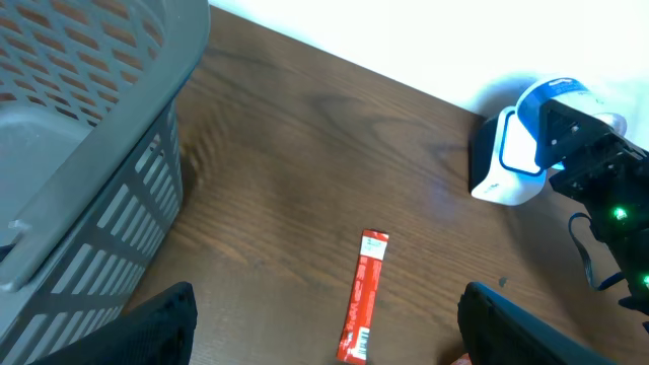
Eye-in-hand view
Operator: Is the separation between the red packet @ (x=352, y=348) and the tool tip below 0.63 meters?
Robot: yes
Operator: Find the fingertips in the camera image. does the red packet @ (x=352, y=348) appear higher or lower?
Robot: lower
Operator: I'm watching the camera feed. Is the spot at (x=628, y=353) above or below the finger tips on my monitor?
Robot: below
